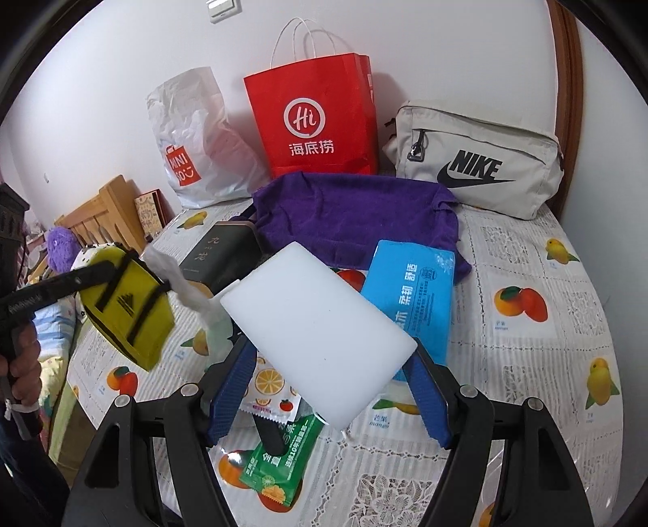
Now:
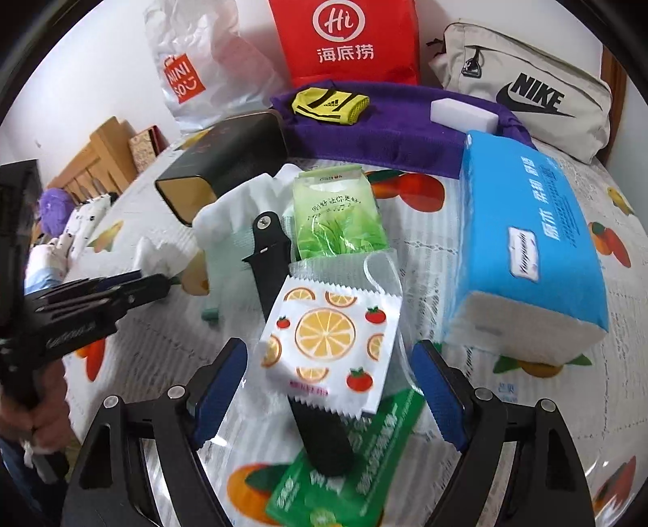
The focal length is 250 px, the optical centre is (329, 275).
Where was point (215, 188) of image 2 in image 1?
[211, 288]
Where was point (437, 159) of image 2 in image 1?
[363, 259]
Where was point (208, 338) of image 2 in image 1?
hidden
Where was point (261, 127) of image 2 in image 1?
[241, 238]
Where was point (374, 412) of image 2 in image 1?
[292, 421]
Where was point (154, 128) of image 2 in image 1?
[157, 191]
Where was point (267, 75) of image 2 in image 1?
[250, 165]
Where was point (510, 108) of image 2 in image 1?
[449, 186]
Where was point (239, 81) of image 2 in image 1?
[228, 173]
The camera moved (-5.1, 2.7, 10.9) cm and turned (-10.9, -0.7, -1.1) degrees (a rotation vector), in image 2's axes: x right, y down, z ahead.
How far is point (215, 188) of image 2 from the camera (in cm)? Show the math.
In image 1: (211, 288)
Lens distortion: too large to triangulate
Depth by eye ≈ 16.3 cm
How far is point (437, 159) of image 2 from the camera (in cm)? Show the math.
In image 1: (363, 259)
Lens distortion: too large to triangulate
Depth by eye ≈ 19.2 cm
